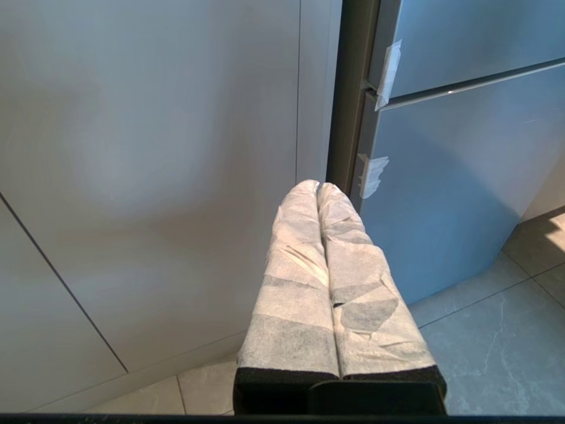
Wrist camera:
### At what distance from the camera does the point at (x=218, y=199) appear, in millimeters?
681 millimeters

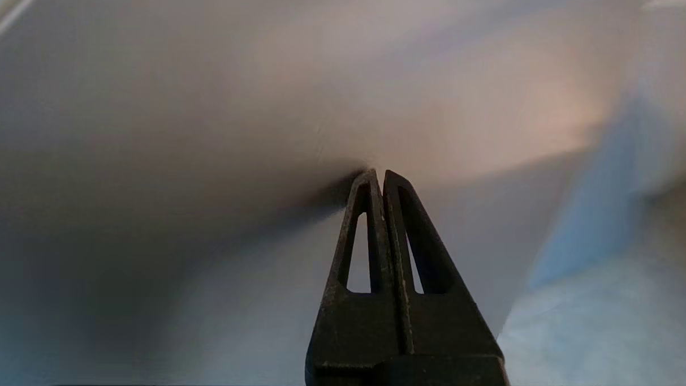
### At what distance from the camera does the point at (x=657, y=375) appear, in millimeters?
833 millimeters

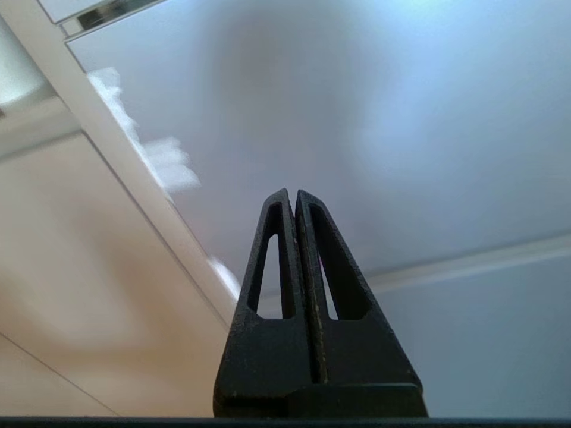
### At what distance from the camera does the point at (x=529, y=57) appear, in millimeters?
404 millimeters

